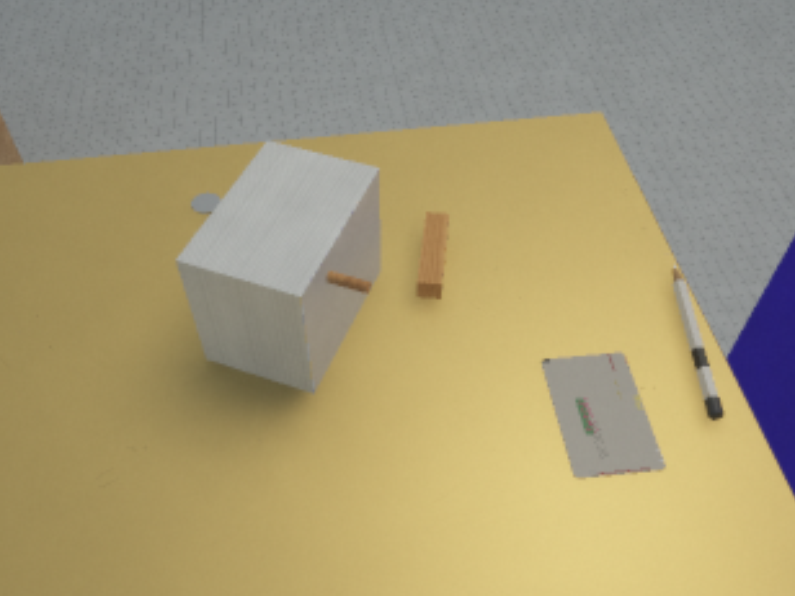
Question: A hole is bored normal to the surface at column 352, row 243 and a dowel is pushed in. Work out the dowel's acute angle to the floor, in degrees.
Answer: 1

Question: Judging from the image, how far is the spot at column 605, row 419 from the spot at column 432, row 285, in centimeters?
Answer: 14.1

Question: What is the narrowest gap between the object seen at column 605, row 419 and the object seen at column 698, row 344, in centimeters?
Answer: 3.4

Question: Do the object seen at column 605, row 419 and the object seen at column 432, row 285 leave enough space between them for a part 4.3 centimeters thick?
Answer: Yes.

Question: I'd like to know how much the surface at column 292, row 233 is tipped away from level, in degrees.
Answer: 0

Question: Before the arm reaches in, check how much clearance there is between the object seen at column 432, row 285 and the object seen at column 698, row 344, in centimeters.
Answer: 15.4

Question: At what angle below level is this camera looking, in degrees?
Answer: 48

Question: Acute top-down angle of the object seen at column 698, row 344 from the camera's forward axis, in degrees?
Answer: 0

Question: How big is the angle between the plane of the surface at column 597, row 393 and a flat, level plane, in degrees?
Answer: 0

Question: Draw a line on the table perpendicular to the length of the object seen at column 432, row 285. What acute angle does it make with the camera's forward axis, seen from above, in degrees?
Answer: 84

